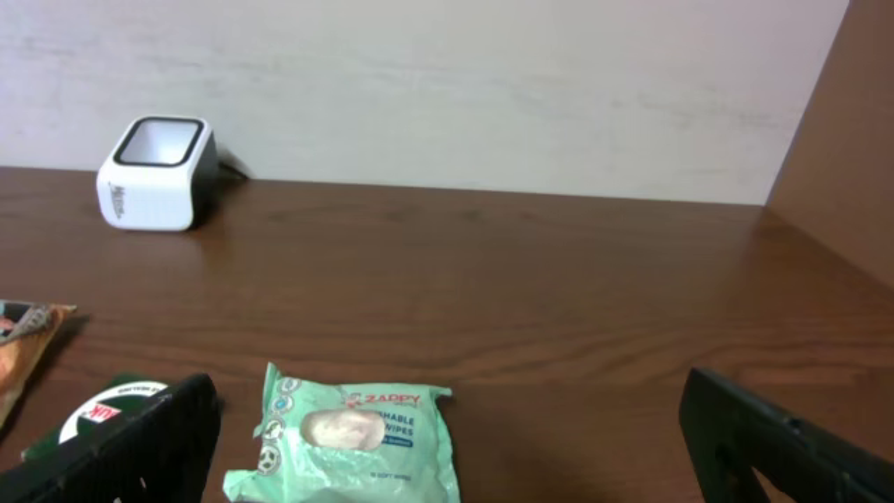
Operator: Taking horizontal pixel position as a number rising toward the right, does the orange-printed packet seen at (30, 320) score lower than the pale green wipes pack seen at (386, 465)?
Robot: yes
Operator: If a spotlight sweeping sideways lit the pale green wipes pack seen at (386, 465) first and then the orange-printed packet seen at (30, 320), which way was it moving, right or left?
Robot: left
